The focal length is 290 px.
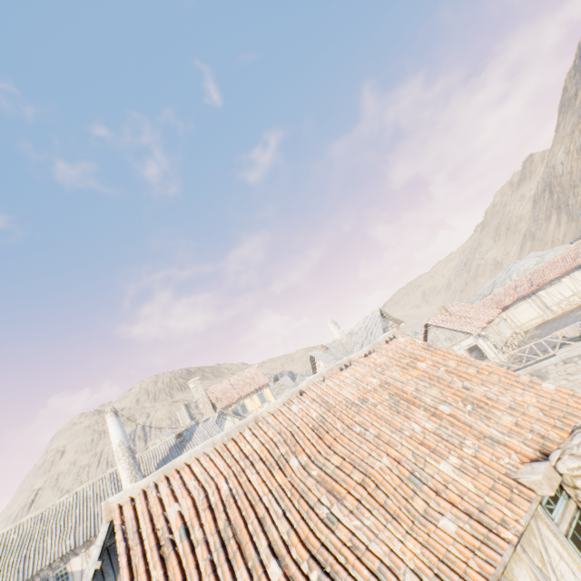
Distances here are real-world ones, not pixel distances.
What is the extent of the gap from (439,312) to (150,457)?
27868 millimetres

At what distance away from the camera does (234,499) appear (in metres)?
4.64

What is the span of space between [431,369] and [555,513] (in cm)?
316

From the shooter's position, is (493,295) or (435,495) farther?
(493,295)

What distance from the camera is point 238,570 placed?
12.4 feet

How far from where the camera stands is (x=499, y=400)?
18.9 ft

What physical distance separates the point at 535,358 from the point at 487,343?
13.2 feet

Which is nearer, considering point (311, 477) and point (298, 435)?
point (311, 477)

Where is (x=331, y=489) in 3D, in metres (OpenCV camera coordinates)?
(0.65, 3.16, 4.61)

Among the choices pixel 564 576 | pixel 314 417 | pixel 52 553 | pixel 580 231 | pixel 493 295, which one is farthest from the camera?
pixel 580 231

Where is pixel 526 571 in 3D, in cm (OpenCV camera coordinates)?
(291, 348, 359)

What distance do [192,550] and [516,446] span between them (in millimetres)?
5270

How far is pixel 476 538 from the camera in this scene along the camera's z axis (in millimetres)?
3691

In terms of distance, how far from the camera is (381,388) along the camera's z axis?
258 inches

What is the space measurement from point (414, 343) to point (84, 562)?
2171 cm

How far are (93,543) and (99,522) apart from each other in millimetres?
943

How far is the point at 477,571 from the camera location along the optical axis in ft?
11.2

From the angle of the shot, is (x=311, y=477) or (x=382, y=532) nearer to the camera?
(x=382, y=532)

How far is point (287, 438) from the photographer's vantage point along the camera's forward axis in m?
5.71

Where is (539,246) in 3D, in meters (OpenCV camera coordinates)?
(56.67, -10.01, 66.06)

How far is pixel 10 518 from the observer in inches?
3056

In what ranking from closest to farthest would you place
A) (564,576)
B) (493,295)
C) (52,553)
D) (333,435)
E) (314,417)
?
(564,576) < (333,435) < (314,417) < (52,553) < (493,295)

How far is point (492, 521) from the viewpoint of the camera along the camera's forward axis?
152 inches
